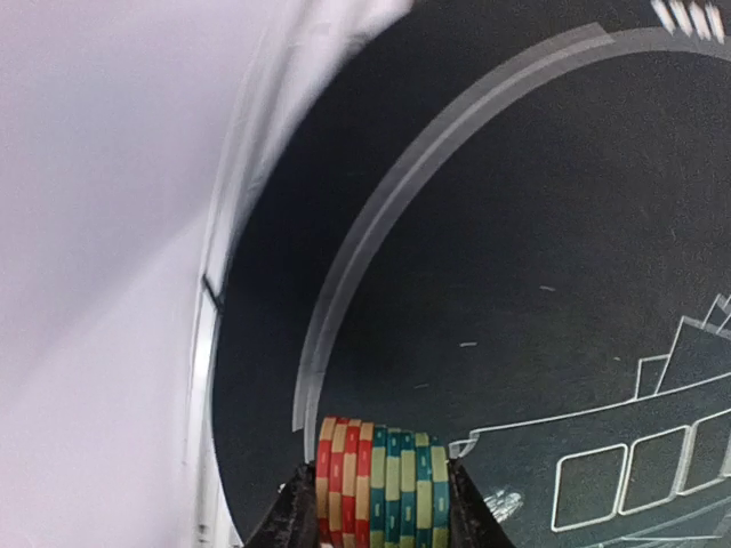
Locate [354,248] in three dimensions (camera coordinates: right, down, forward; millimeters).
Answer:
(-8, -13, 134)

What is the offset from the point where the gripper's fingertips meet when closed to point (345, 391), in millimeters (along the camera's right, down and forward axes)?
(-13, -12, 50)

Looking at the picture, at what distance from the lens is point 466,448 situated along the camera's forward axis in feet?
0.462

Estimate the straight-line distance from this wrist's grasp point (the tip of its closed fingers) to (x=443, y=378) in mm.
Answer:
53

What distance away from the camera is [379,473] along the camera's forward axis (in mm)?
76

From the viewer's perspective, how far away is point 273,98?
180 millimetres

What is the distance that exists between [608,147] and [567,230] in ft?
0.117

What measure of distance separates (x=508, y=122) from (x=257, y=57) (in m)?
0.138

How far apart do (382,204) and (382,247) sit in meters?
0.015

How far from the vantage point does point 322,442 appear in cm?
8.4

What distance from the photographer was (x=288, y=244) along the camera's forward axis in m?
0.137

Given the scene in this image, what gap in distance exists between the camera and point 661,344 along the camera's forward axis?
0.408 ft

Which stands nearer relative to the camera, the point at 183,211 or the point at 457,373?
the point at 457,373

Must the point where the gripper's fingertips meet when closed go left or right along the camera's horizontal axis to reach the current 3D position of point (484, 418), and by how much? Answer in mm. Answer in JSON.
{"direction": "right", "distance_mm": 41}

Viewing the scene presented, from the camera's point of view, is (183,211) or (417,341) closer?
(417,341)

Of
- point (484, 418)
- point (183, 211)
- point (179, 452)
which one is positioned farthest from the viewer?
point (179, 452)

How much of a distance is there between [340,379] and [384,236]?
56mm

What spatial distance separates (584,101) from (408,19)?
7.1 centimetres

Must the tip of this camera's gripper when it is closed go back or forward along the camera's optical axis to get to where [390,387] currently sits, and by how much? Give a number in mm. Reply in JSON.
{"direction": "forward", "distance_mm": 47}

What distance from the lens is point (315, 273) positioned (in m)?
0.137

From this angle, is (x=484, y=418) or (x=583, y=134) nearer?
(x=583, y=134)

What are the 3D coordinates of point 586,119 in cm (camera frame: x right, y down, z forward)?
(7.6, -6.0, 11.6)

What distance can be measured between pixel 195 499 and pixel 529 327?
0.252 meters

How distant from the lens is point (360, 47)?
122mm

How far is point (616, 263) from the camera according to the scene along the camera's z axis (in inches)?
4.83

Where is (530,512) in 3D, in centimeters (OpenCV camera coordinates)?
(6.9, 10.2, 14.3)

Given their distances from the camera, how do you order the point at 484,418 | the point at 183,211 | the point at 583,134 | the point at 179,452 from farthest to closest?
the point at 179,452, the point at 183,211, the point at 484,418, the point at 583,134
